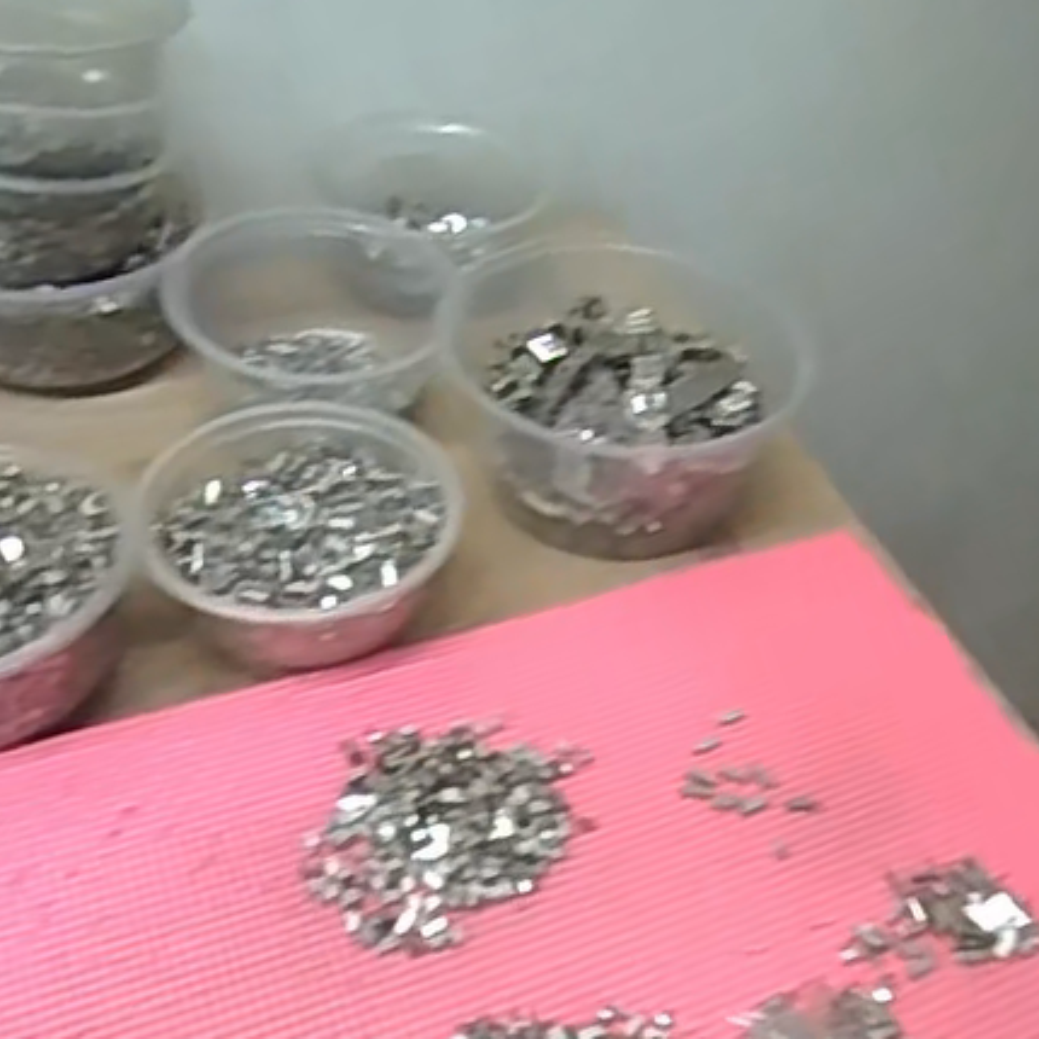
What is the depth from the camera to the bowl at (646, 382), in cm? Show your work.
Edges: (440, 363), (812, 363)
Physical size across the view ≈ 14.9 cm
Size in the image = 812 - 440 = 372 px
Focal length ≈ 1360 px
Distance from the camera = focal length · physical size / size in the image = 1360 · 14.9 / 372 = 54.5 cm
